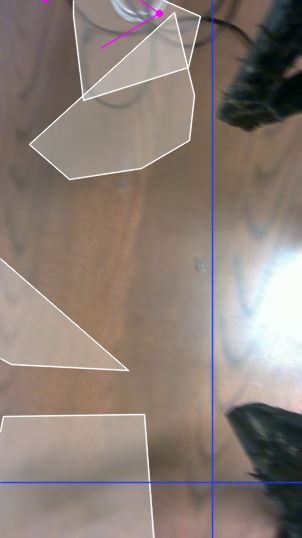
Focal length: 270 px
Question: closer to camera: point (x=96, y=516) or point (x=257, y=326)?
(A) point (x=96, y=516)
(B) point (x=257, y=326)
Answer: (B) point (x=257, y=326)

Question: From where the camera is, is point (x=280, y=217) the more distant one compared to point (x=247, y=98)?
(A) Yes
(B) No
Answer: (A) Yes

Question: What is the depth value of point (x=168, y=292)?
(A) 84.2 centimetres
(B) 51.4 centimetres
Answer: (B) 51.4 centimetres

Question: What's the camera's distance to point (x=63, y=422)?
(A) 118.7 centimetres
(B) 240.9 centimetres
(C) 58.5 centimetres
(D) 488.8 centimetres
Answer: (C) 58.5 centimetres

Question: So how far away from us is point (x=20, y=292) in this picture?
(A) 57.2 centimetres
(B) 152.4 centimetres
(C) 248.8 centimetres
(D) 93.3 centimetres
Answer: (A) 57.2 centimetres

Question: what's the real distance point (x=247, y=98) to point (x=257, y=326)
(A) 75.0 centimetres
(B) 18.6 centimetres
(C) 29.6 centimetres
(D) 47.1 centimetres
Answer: (D) 47.1 centimetres

